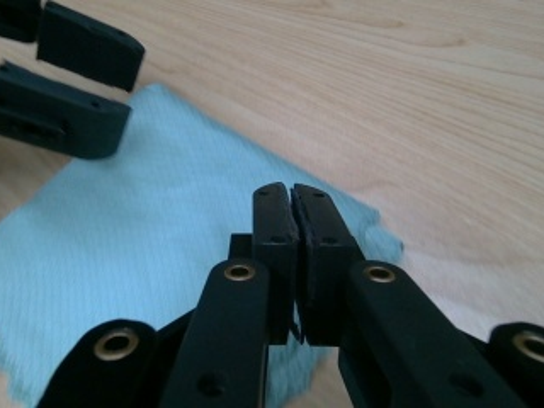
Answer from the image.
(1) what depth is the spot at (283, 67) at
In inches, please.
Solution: approx. 8 inches
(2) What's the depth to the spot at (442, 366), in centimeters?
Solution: approx. 5 centimeters
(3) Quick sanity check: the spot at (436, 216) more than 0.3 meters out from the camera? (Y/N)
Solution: N
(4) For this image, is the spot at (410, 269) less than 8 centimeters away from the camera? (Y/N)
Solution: N
